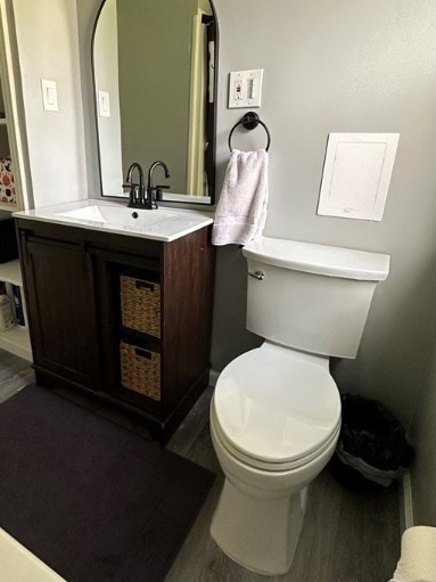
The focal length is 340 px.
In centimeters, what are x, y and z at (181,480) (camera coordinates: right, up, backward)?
(-15, -70, -135)

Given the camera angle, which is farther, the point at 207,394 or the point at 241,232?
the point at 207,394

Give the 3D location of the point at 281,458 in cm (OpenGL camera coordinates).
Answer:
(15, -42, -95)

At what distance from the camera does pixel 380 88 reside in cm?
116

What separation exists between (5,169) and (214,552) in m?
1.87

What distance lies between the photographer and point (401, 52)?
43.9 inches

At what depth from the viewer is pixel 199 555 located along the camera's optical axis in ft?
3.77

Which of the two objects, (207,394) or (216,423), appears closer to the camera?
(216,423)

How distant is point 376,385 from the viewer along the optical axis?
1.54 meters

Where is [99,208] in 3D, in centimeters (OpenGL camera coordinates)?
(-61, 42, -161)

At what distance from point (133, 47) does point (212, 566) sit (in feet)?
6.66

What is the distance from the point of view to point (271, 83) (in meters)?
1.27

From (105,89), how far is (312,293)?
1.36 metres

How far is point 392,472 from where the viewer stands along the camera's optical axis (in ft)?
4.36

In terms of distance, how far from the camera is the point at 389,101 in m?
1.17

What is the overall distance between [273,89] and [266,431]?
3.93ft

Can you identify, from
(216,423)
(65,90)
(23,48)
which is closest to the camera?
(216,423)

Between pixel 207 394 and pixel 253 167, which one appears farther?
pixel 207 394

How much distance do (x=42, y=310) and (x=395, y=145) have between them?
1.58m

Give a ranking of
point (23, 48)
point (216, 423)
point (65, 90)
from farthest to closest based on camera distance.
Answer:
point (65, 90)
point (23, 48)
point (216, 423)

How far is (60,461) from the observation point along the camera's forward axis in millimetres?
1352

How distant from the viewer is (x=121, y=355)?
1468 millimetres

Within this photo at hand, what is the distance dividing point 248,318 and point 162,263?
469 mm
